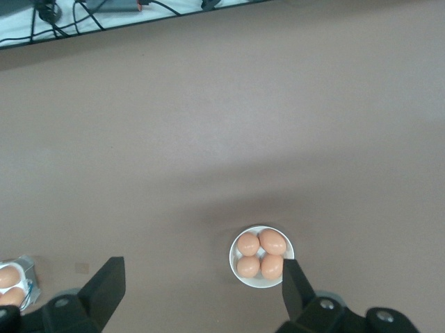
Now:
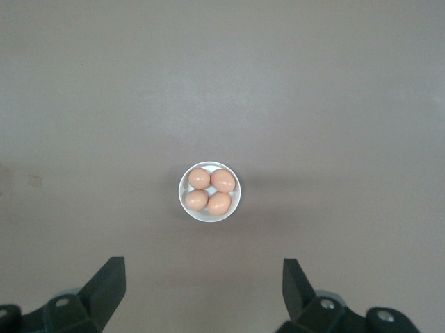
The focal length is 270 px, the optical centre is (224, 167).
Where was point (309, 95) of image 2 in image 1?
[346, 138]
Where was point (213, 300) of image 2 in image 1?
out of view
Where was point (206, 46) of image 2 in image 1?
[232, 108]
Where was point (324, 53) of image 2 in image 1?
[354, 94]
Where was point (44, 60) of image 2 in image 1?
[76, 148]
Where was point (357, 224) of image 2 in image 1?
[420, 262]
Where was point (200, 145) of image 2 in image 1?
[242, 207]
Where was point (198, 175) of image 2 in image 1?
[247, 243]
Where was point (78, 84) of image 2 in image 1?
[111, 167]
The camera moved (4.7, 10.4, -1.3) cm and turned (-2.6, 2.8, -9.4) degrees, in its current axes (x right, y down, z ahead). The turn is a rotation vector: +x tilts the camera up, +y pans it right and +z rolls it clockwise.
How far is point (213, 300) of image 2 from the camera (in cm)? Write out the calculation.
Same point in image 1: out of view, so can't triangulate
Depth by eye: about 59.6 cm
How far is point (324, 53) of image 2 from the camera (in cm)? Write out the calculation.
Same point in image 1: (354, 94)
Lens distortion: small
Corrected for the turn = (354, 94) rotated by (2.6, -2.8, 9.4) degrees = (350, 104)
Parallax in y = 104 - 53 = 51 px
Pixels from centre = 104 - 167 = -63 px
Depth = (focal length * move down - pixels from centre * move ahead) / parallax = (270 * 10.4 - (-63) * (-1.3)) / 51 = (2808 - 81.9) / 51 = 2726.1 / 51 = 53.5 cm
